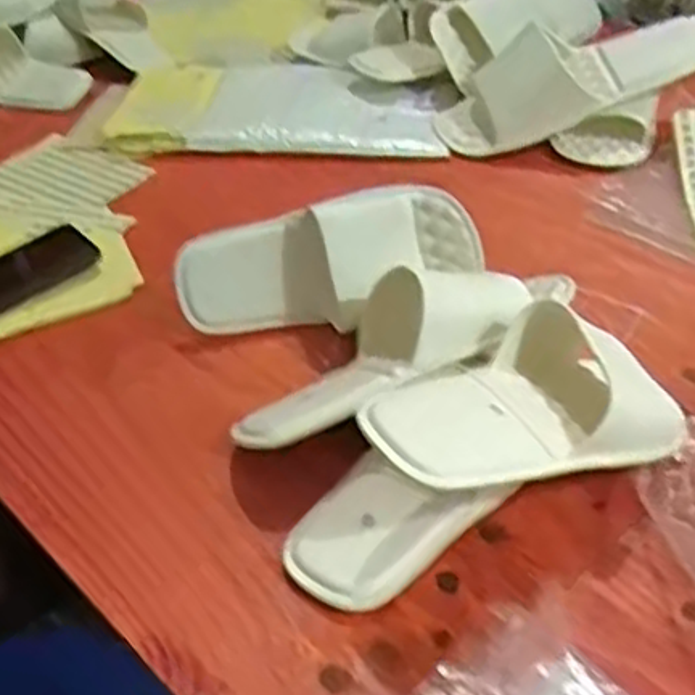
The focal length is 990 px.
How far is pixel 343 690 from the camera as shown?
541mm

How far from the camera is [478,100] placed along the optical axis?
991 millimetres

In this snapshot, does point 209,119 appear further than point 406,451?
Yes

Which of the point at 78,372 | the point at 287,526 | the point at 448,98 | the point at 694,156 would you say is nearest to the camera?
the point at 287,526

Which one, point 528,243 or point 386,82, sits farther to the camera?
point 386,82

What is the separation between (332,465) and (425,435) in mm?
97

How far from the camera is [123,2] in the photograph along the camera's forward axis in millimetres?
1267

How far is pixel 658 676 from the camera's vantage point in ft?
1.753

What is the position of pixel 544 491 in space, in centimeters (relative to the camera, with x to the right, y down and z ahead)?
(12.4, 9.1, 63.0)

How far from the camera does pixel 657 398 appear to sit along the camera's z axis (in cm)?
62.3

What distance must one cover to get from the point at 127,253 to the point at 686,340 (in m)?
0.477

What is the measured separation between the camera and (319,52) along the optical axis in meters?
1.145

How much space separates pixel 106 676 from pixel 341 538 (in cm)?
37.4

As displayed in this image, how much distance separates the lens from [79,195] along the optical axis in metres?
0.944

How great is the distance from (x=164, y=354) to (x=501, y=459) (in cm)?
32.1

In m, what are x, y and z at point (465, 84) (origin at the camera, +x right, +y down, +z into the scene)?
(0.122, -0.272, 1.025)

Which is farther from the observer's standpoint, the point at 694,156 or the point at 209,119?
the point at 209,119

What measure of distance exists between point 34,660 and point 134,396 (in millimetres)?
264

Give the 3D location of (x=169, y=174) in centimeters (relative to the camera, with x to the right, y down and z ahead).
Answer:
(-17.5, -17.0, 96.2)

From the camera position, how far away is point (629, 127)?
3.062 ft

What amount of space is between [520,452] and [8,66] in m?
0.906

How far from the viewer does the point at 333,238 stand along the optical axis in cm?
73.4

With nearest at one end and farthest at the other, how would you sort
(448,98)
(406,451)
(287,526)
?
(406,451)
(287,526)
(448,98)
